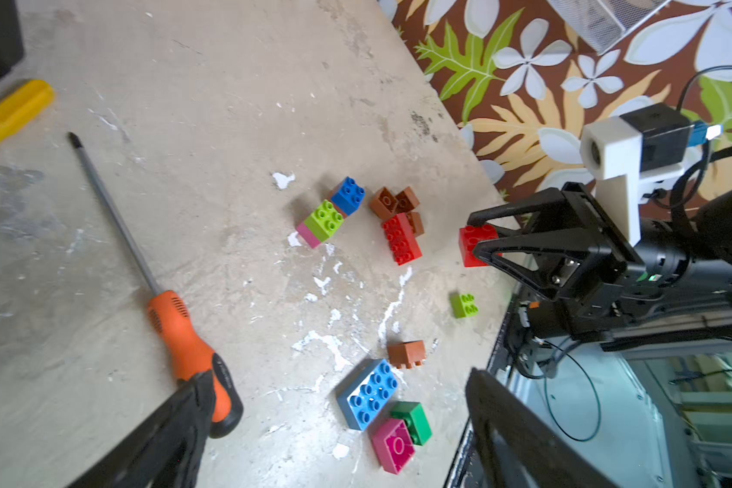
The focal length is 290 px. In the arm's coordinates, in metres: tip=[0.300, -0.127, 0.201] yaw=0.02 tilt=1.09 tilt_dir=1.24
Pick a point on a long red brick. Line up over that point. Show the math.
Long red brick: at (402, 239)
Spot straight below the gripper: (214, 396)
Gap right in the image ≈ 0.208 m
Gap up in the image ≈ 0.179 m
Image right, in the arm's axes = (cos(yaw), sin(yaw)) = (cos(0.02), sin(0.02)) = (1.000, 0.020)
Image up, in the arm's axes = (-sin(yaw), cos(yaw)) = (-0.020, 1.000)
Move = gap right × image right + gap up × image up = 0.208 × (1.000, 0.020) + 0.179 × (-0.020, 1.000) = (0.204, 0.183) m
New position = tip + move = (0.300, -0.127) + (0.204, 0.183) = (0.504, 0.056) m
Length of the move = √(0.204² + 0.183²) = 0.274 m
Already lined up (within 0.02 m)? 0.274 ≥ 0.02, so no
